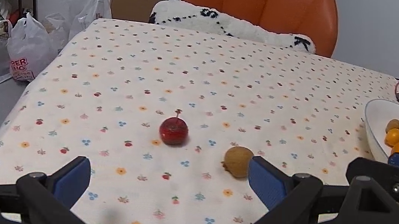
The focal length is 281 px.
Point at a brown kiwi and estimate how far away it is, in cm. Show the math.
Location: (237, 161)
Endpoints: (233, 177), (241, 146)
Apparent size = sqrt((241 - 233)^2 + (177 - 146)^2) = 32 px
True size: about 2.8 cm
Depth = focal length * true size / apparent size = 281 * 2.8 / 32 = 24.6 cm
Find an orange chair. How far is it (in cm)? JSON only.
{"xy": [264, 1], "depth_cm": 80.7}
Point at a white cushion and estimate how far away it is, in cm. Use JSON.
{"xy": [230, 25], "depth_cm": 74.7}
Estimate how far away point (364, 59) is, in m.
1.21
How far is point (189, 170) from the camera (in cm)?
23.3
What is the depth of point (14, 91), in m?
1.39
